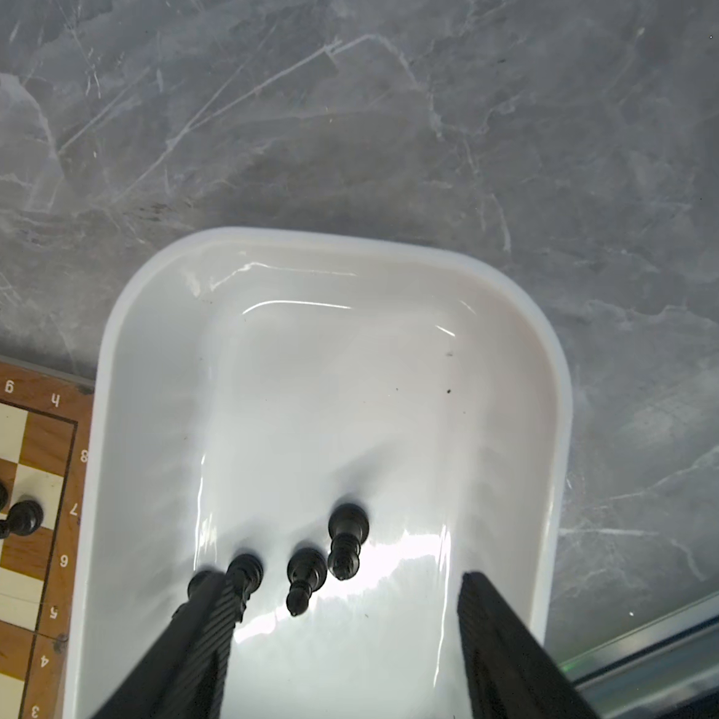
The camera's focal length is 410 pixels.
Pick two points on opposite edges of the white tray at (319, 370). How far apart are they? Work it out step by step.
Actual size ~ 16.3 cm
Opposite edges: (87, 474), (557, 521)
Apparent size = sqrt((557 - 87)**2 + (521 - 474)**2) = 472 px
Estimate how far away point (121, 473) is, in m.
0.162
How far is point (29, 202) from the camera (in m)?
0.220
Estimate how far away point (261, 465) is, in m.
0.211
